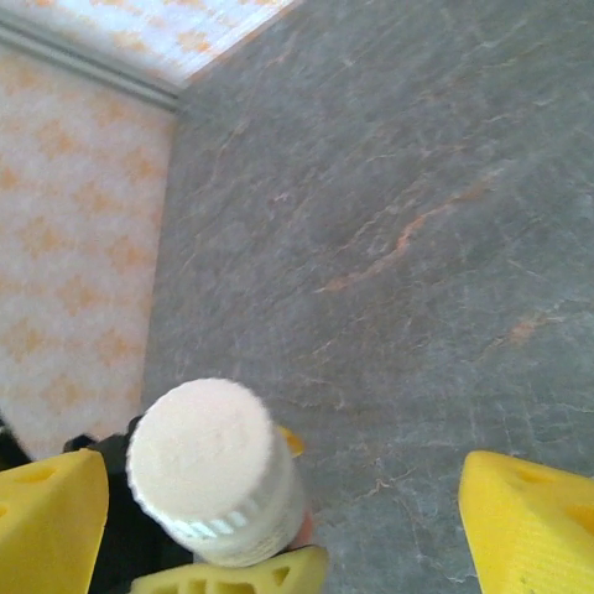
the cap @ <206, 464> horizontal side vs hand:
left
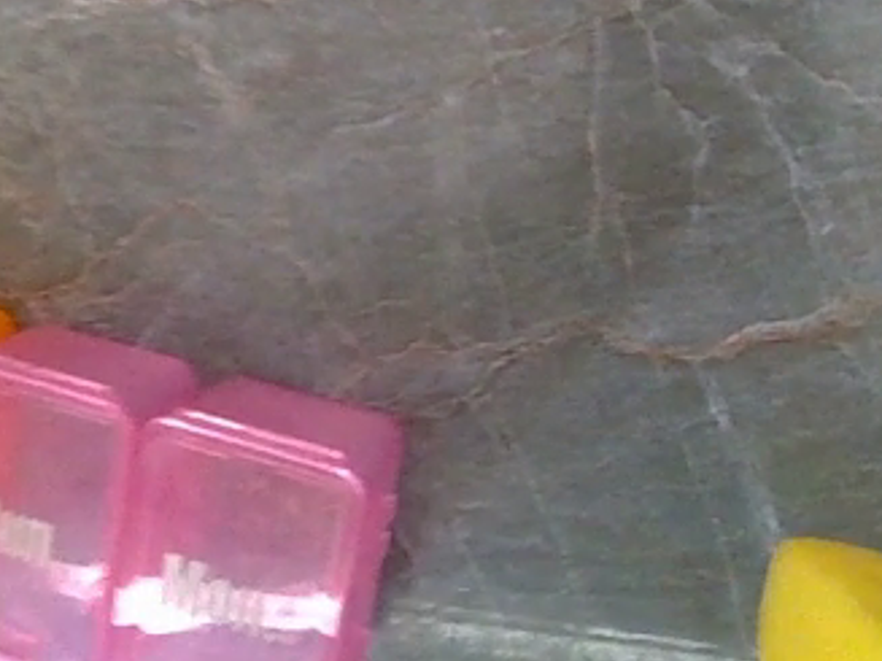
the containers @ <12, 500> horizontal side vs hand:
left
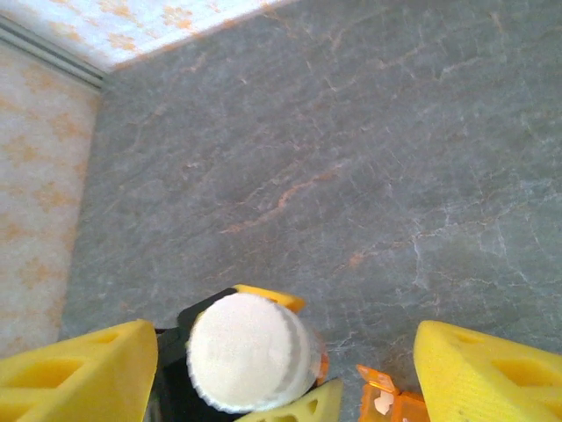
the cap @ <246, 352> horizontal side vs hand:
left
